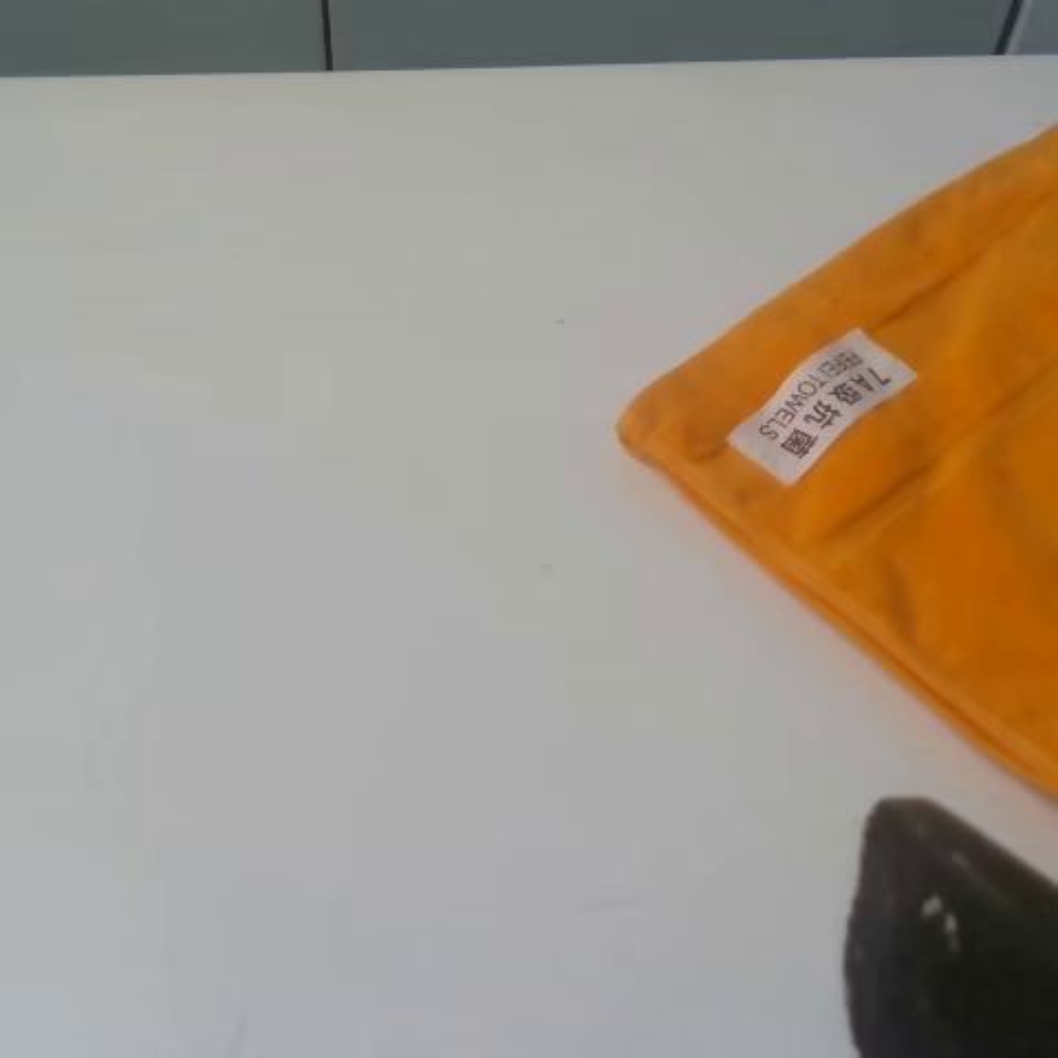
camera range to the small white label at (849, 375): 489 millimetres
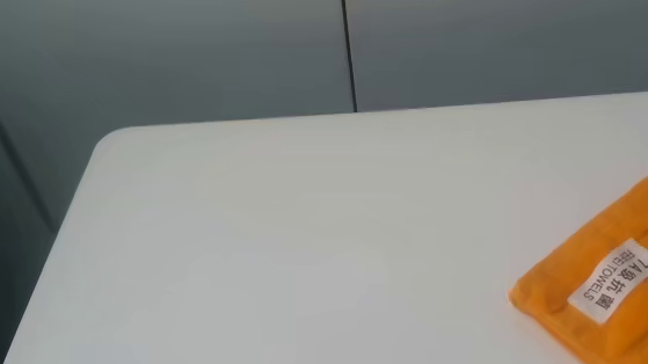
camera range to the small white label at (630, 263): 497 millimetres
